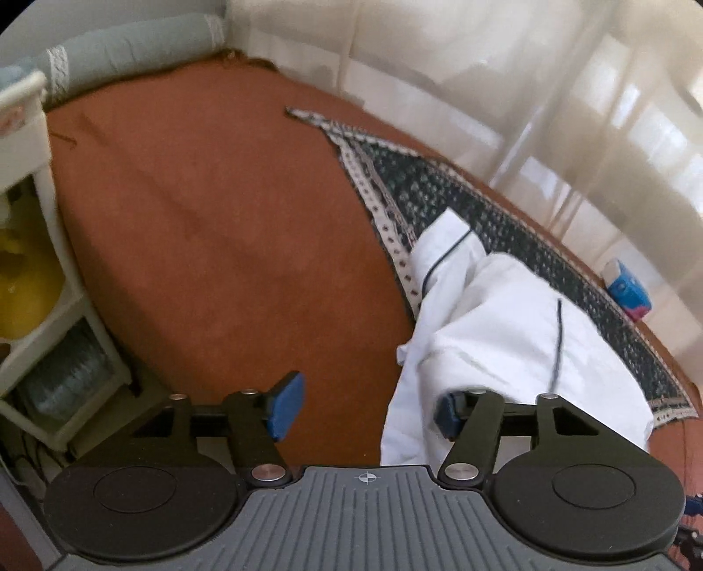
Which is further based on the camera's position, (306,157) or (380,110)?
(380,110)

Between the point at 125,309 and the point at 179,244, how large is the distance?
3.59 inches

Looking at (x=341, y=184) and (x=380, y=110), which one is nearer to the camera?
(x=341, y=184)

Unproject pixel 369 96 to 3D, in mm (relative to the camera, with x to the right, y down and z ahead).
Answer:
(17, -486, 686)

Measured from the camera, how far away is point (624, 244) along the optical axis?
1.877ft

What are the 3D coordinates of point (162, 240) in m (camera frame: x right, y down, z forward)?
(-0.219, -0.064, 0.310)

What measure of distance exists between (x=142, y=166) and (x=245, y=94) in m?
0.36

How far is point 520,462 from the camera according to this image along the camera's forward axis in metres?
0.06

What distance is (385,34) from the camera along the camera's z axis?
0.56 m

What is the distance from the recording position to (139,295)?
26.5cm

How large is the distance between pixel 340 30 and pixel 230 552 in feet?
2.90

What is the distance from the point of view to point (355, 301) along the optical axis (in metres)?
0.34

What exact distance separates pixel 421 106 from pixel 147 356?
2.314ft

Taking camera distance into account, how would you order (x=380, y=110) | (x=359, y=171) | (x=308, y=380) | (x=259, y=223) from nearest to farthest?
(x=308, y=380) < (x=259, y=223) < (x=359, y=171) < (x=380, y=110)

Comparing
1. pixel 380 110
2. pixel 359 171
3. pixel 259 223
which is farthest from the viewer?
pixel 380 110

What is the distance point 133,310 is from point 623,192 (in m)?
0.85

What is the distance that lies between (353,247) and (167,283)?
8.41 inches

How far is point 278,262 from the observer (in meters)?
0.34

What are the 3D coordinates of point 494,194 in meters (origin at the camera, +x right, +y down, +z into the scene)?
(0.289, -0.228, 0.658)

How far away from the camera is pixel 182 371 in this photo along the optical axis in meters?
0.25

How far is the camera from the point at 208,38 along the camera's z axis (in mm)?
645

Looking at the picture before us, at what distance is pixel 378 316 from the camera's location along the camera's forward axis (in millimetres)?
336
